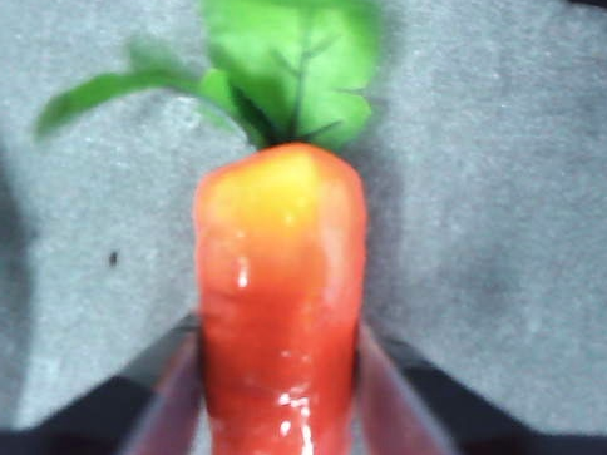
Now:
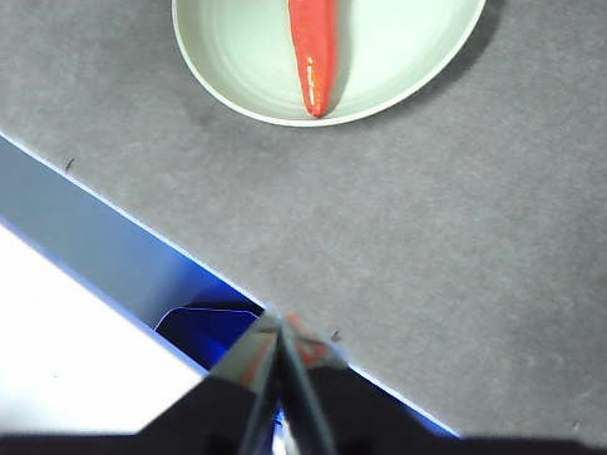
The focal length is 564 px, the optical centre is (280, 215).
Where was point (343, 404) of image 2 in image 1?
on the gripper
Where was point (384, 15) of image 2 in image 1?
out of view
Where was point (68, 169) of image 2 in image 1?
out of view
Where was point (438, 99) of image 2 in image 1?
out of view
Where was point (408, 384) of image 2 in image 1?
out of view
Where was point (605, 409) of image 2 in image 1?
out of view
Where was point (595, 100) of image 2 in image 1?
out of view
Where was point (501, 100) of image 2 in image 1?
out of view
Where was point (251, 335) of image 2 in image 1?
on the gripper
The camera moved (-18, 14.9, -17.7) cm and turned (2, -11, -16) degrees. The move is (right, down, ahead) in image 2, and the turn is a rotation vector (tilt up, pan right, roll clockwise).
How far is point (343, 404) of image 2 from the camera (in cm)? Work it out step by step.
In image 1: it moves with the camera, so can't triangulate
Estimated depth ≈ 8.8 cm
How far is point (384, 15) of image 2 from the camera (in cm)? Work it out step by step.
In image 1: out of view, so can't triangulate
Estimated depth ≈ 36.0 cm
